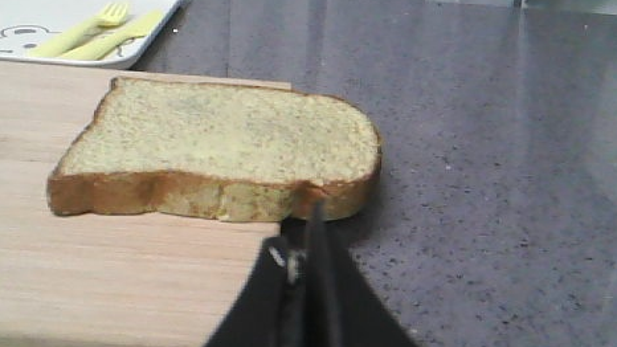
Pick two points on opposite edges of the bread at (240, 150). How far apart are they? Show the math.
Real span ≈ 14.0 cm
Opposite edges: (72, 145), (380, 155)
Apparent span = √((380 - 72)² + (155 - 145)²) = 308 px
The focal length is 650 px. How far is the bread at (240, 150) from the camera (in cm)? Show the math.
Depth = focal length × real span / apparent span = 650 × 14.0 / 308 = 29.5 cm
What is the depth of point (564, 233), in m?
0.312
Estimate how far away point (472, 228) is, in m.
0.310
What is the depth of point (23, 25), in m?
0.545
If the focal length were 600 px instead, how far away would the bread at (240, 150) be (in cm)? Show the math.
Depth = focal length × real span / apparent span = 600 × 14.0 / 308 = 27.3 cm
